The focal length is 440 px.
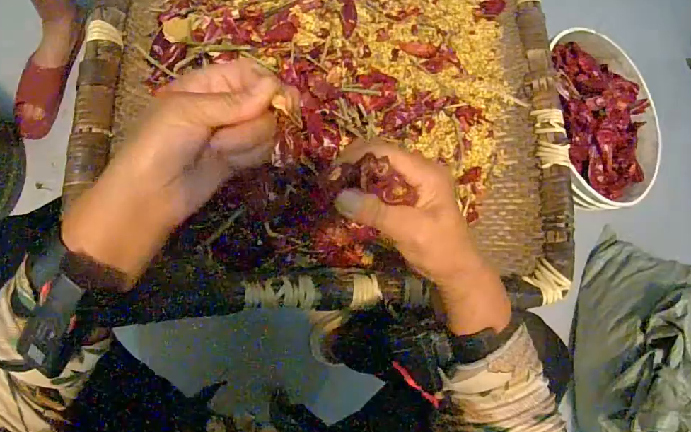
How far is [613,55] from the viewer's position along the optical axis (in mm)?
639

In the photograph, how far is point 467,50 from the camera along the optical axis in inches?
22.27

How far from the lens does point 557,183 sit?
50.5 cm

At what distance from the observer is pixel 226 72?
0.854 ft

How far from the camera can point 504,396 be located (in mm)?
309

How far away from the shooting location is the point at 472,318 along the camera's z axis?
1.009 feet
